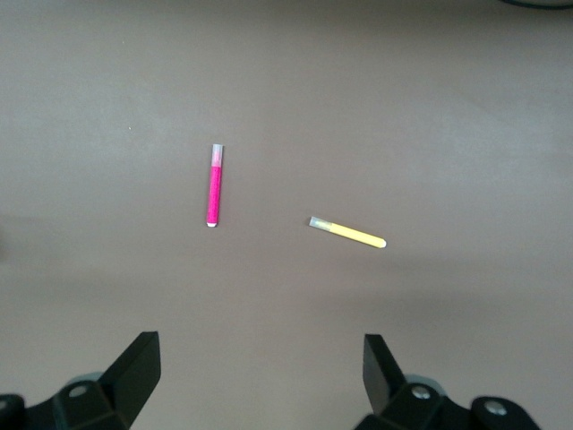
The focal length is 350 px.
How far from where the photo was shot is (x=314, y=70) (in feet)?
1.812

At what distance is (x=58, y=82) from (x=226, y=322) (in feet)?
1.546

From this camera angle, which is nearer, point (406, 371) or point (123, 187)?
point (123, 187)

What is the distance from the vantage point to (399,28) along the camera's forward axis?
549 millimetres

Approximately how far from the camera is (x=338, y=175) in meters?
0.571

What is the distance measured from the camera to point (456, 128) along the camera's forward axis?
1.867ft

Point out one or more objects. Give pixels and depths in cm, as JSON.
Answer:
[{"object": "yellow pen", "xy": [347, 233], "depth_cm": 57.7}, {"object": "magenta pen", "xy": [215, 185], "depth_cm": 55.8}]

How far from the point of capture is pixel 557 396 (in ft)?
2.046

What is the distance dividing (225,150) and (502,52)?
47.9cm

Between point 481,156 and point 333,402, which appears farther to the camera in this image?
point 333,402

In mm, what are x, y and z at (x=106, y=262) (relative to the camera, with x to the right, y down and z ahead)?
(-304, 76, 574)

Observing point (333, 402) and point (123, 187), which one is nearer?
point (123, 187)

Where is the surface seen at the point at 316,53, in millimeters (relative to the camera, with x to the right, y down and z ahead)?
(44, -260, 549)

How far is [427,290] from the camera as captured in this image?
597mm

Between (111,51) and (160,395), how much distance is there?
579 mm

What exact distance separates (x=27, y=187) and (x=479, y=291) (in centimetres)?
77.9

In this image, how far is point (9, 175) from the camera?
0.554m

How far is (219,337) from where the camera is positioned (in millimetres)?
594
